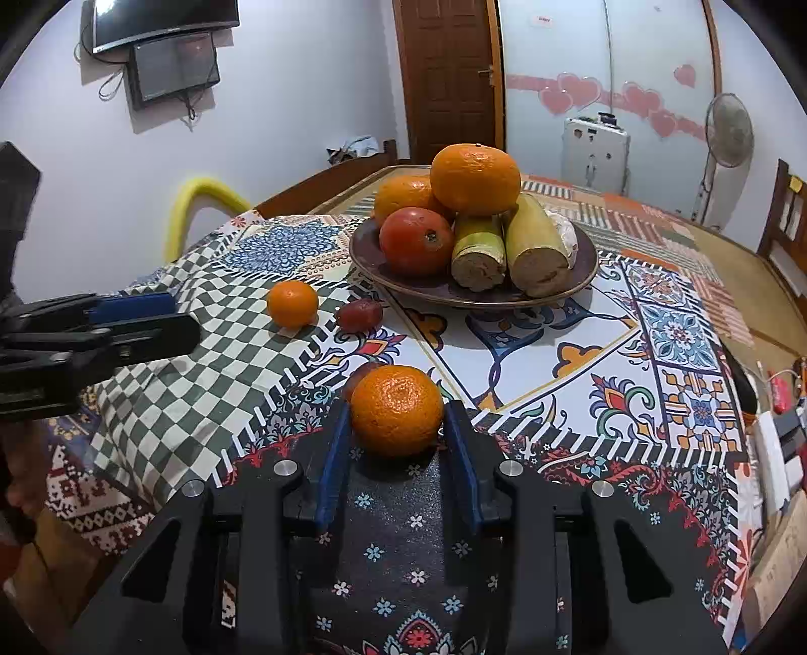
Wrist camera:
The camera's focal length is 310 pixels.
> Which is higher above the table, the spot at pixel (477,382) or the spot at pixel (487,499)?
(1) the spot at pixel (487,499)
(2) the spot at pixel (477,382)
(1) the spot at pixel (487,499)
